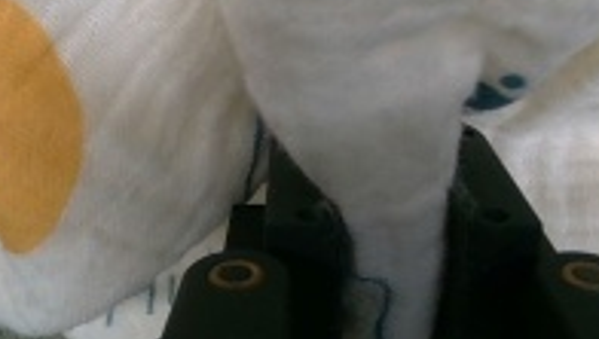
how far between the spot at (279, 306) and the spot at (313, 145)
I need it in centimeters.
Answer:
2.4 cm
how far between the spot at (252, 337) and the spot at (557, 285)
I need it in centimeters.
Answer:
3.2 cm
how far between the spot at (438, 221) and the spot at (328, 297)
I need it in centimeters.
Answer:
1.7 cm
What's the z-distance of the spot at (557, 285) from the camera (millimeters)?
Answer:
70 mm
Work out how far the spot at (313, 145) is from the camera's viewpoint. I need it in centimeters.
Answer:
8.3 cm
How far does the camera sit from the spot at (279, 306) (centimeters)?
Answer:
6.7 cm
